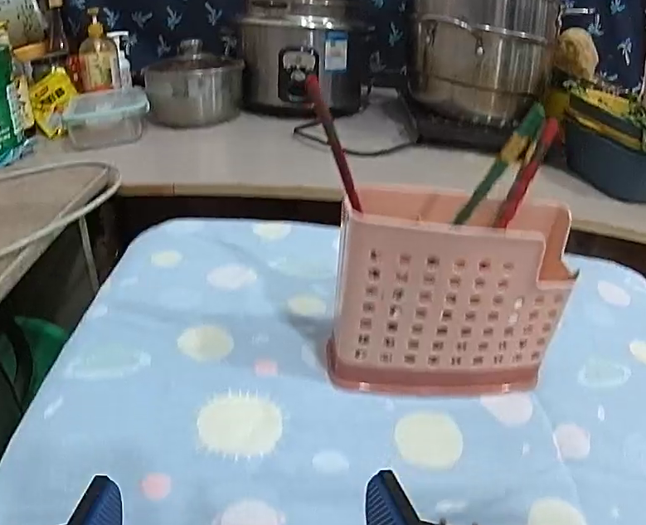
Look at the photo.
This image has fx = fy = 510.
Of the surface at [206, 8] and the pink perforated utensil holder @ [452, 299], the one sitting further away is the surface at [206, 8].
The surface at [325, 109] appears at a camera distance of 13.0 in.
As the crow flies, the pink perforated utensil holder @ [452, 299] to the blue dotted tablecloth @ [240, 490] is 7.6 in.
A straight line from the surface at [346, 109] to the surface at [206, 8] would be 17.7 in long.
The distance between the lens and the blue dotted tablecloth @ [240, 490] is 11.7 in.
